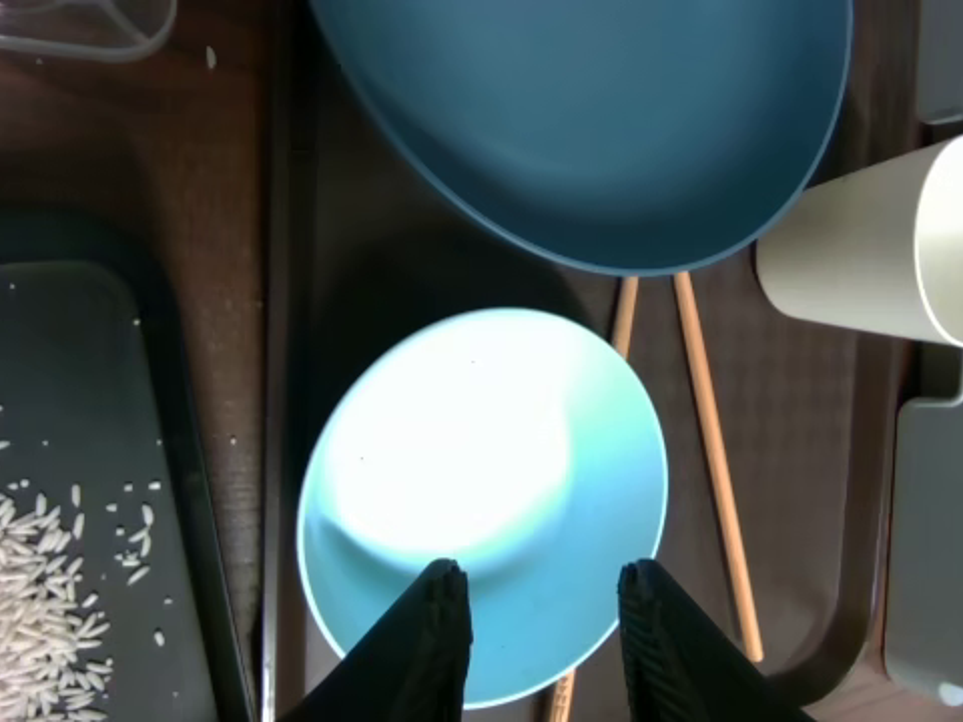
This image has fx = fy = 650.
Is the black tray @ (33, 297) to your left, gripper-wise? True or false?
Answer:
True
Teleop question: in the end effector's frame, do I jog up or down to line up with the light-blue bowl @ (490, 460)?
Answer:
down
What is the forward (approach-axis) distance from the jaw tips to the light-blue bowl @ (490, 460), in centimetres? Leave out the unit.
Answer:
12.5
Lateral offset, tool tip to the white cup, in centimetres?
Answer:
right 12.4
